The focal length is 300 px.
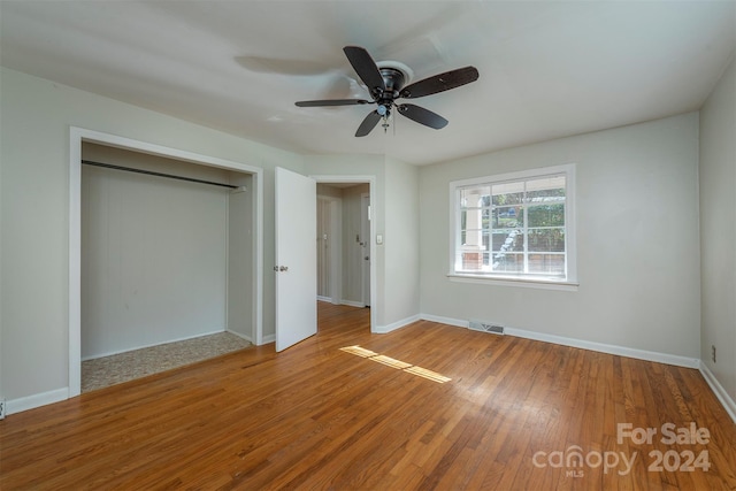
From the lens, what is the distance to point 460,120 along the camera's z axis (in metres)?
2.86

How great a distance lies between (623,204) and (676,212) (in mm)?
399

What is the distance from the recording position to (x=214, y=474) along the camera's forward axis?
155cm

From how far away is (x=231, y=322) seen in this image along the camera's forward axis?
4008mm

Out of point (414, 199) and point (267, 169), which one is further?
point (414, 199)

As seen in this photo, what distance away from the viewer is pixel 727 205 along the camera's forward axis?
2.10 metres

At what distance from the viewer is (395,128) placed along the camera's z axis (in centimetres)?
306

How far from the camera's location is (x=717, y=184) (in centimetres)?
231

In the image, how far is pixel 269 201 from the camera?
11.9 feet

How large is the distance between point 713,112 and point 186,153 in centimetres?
463

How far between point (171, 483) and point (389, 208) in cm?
332

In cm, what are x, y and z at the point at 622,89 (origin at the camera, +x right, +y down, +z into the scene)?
(200, -123, 231)

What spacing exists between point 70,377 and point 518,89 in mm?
4151

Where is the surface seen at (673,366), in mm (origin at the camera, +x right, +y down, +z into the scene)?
(2906, 1149, 2811)

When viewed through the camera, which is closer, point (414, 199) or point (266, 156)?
point (266, 156)

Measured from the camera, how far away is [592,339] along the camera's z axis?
128 inches

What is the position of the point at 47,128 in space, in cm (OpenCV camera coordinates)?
(-242, -89, 223)

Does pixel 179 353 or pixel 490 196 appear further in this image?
pixel 490 196

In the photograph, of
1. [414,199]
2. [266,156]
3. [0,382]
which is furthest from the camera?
[414,199]

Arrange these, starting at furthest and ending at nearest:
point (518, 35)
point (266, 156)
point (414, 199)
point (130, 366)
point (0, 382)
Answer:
point (414, 199) > point (266, 156) > point (130, 366) > point (0, 382) > point (518, 35)

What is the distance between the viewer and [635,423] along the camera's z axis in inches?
76.8

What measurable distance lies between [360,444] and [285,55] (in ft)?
8.07

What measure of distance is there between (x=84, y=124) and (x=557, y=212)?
470 cm
